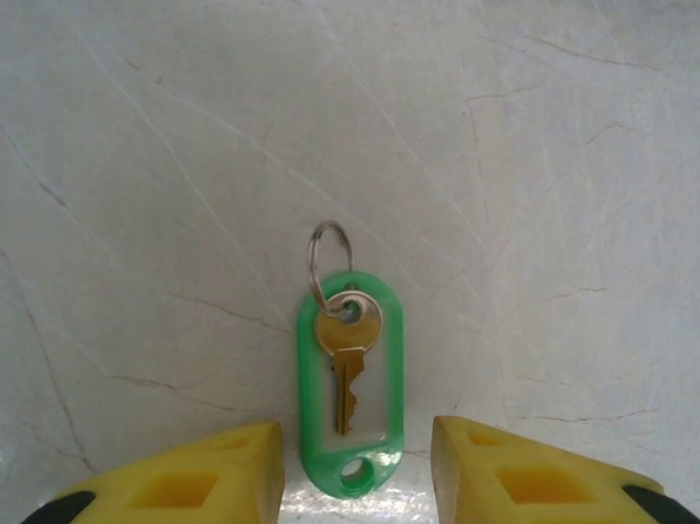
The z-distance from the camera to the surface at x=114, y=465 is 83mm.
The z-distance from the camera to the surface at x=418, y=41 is 94mm.
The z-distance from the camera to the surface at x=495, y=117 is 102mm.
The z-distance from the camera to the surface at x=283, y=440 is 92mm.
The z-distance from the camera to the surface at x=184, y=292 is 84mm.
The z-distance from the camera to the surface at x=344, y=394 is 95mm.
